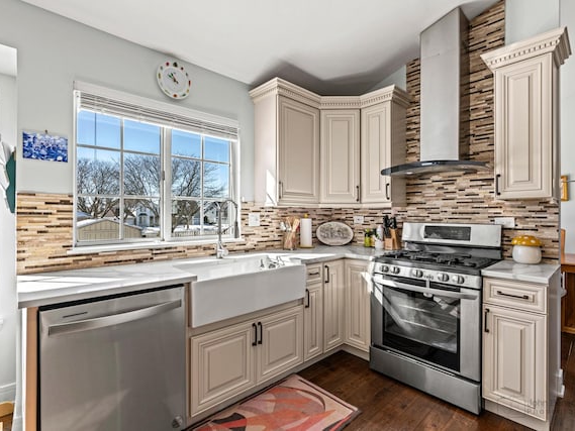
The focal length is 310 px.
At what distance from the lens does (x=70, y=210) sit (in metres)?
1.92

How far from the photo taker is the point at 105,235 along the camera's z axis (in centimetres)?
213

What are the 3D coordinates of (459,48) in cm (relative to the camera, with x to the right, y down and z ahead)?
(140, -136, 251)

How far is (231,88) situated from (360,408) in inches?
106

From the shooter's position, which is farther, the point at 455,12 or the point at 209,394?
the point at 455,12

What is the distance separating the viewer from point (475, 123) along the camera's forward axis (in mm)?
2610

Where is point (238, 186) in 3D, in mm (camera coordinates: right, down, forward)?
(-449, -271, 2822)

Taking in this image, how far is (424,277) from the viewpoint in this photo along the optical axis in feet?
7.05

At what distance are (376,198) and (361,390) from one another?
1.64 m

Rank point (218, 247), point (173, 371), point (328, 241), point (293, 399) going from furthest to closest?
point (328, 241) → point (218, 247) → point (293, 399) → point (173, 371)

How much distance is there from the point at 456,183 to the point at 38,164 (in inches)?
123

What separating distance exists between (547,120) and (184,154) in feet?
8.61

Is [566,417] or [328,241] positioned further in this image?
[328,241]

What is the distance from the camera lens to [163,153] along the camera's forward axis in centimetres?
239

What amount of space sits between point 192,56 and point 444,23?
2.11 m

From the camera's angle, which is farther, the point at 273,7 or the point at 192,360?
the point at 273,7

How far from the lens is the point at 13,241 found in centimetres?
205

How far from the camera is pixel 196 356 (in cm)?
179

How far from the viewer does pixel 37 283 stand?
1.52 m

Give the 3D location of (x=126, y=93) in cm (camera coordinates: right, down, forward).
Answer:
(-111, -85, 211)

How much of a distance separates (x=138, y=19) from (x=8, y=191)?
1335 millimetres

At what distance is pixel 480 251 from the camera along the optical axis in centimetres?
249

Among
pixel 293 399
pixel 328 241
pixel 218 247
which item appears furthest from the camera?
pixel 328 241
